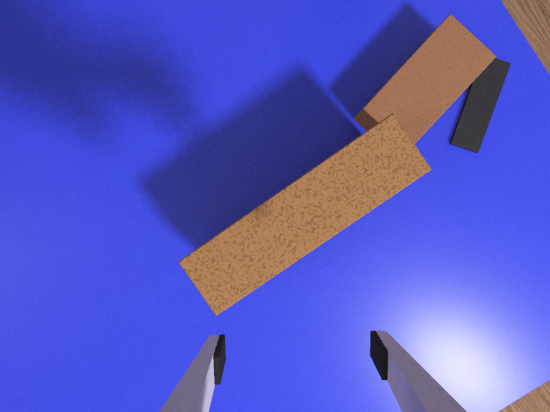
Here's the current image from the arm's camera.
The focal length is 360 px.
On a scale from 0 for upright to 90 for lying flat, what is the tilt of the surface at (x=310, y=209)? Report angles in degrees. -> 90°
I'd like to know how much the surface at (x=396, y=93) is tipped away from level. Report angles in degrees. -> 0°
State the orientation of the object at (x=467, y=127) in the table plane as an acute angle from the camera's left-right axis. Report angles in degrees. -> 71°
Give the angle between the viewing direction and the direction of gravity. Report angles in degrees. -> 3°
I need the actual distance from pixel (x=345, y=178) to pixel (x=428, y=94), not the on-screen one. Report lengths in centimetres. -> 12.2 cm
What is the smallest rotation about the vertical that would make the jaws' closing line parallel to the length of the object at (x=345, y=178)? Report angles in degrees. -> 33°
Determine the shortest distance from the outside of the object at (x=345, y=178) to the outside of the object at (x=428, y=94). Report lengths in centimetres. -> 0.5 cm
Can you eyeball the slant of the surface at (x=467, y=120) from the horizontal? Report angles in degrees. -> 0°
